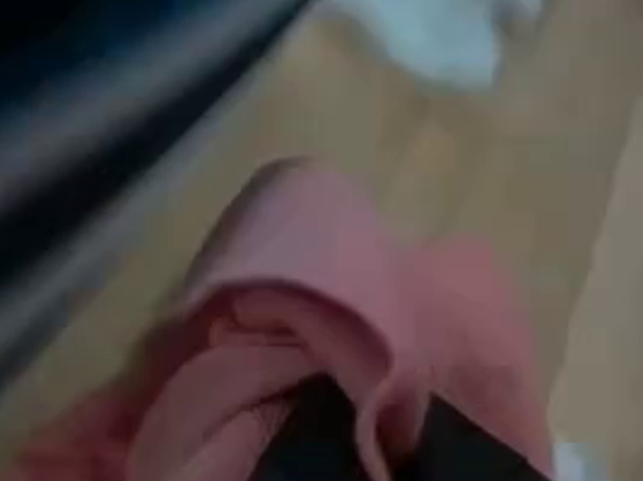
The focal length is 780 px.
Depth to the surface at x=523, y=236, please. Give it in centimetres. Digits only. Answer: 48.1
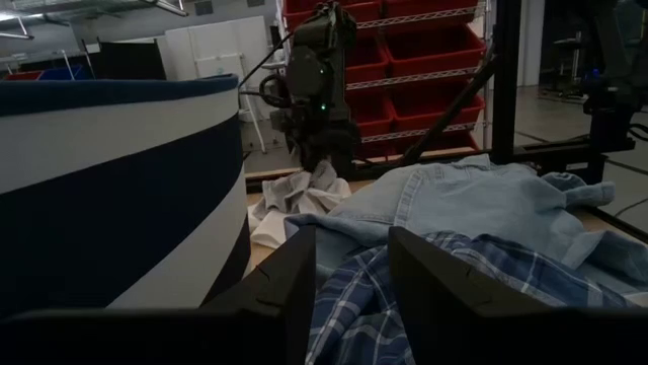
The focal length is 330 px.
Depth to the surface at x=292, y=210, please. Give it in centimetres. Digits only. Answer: 59.6
